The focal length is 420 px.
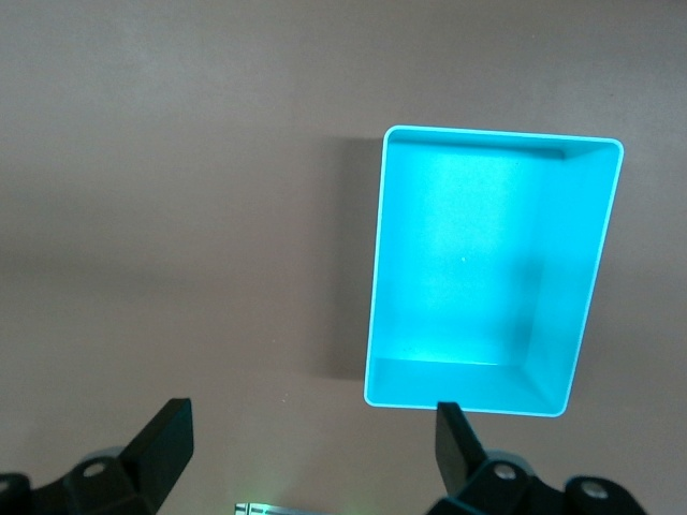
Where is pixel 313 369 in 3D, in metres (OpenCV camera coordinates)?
(-0.046, 0.159, 0.597)

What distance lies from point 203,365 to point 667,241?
652mm

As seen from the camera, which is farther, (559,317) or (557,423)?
(557,423)

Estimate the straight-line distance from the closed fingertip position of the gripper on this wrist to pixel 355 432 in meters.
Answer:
0.50

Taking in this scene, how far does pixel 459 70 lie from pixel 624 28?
0.19 metres

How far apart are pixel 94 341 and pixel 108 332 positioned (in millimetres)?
28

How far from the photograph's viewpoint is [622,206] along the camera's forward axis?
52.5cm

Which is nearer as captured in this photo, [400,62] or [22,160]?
[400,62]

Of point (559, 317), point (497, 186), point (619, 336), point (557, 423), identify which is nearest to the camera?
point (559, 317)

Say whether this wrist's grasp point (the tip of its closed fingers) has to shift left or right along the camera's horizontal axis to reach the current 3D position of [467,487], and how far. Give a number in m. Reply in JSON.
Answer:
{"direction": "right", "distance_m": 0.041}

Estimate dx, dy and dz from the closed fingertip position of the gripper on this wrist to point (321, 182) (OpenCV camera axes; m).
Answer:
(-0.020, -0.157, 0.365)

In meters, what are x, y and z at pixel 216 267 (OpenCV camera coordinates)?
(-0.176, 0.012, 0.562)

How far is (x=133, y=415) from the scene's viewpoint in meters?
0.63

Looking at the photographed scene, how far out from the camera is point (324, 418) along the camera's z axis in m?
0.62

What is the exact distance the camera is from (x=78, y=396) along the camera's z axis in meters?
0.62

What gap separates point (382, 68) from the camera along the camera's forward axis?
49.2 cm

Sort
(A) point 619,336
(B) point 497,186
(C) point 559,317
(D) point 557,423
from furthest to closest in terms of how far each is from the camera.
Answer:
(D) point 557,423, (A) point 619,336, (B) point 497,186, (C) point 559,317

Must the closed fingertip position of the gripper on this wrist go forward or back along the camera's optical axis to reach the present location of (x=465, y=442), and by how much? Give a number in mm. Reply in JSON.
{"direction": "back", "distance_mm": 45}

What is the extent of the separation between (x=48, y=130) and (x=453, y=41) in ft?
1.68

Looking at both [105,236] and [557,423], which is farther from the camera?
[557,423]

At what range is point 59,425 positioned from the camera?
63.3 centimetres

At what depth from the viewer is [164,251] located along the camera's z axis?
558mm

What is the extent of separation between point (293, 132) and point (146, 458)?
17.81 inches

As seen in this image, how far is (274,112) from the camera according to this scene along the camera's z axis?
0.51m

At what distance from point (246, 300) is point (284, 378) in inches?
5.05

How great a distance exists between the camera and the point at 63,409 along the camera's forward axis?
626mm

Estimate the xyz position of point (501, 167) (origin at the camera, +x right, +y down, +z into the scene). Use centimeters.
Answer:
(19.4, -11.4, 51.6)
